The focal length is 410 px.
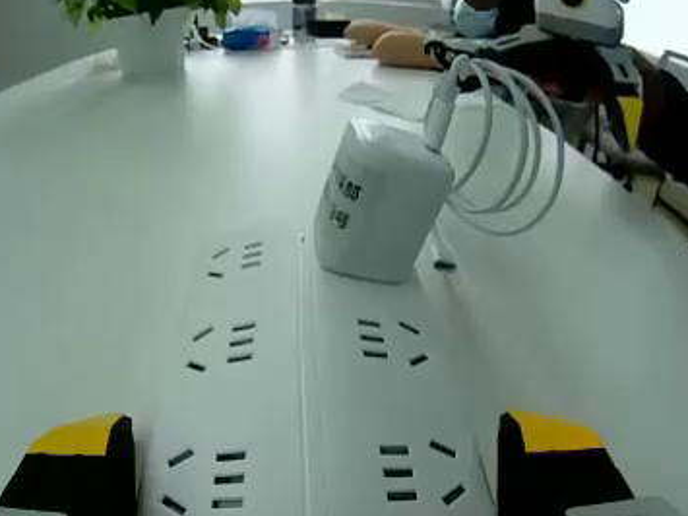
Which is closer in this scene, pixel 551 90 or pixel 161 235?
pixel 161 235

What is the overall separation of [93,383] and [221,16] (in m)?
0.828

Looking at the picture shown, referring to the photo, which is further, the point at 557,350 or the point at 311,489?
the point at 557,350

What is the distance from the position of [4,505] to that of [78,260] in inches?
6.76

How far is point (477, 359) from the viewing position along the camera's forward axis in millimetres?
158

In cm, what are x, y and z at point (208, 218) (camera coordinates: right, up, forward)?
(-8.1, 2.4, 23.7)

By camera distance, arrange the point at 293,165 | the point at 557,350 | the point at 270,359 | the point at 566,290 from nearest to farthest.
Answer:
the point at 270,359, the point at 557,350, the point at 566,290, the point at 293,165

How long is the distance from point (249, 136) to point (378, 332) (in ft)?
0.933

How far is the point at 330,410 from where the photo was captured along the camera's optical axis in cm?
9.9

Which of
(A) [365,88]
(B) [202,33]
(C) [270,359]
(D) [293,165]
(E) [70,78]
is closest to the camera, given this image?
(C) [270,359]

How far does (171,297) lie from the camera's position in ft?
0.584

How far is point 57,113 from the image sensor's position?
47.4 centimetres

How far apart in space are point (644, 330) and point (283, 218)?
215mm

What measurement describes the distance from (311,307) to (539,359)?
101 mm

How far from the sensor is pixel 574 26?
258mm

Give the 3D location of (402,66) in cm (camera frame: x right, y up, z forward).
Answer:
(11.7, 36.2, 72.0)

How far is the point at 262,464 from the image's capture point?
3.33 inches

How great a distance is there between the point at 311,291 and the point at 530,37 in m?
0.308

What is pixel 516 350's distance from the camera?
162 millimetres

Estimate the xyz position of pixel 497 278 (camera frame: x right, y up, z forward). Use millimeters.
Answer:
(80, -11, 202)

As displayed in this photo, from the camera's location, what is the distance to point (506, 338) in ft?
0.549

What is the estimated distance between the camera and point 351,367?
114mm

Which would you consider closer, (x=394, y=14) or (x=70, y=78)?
(x=70, y=78)
